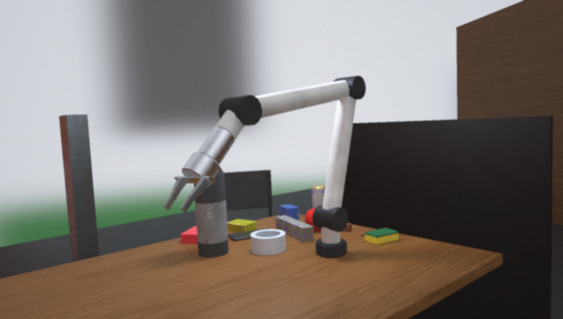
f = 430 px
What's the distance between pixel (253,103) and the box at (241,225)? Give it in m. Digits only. 0.64
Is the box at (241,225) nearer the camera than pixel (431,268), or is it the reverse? pixel (431,268)
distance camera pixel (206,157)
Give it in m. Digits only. 0.87
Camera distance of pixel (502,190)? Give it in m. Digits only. 1.43
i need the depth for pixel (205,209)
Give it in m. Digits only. 1.20
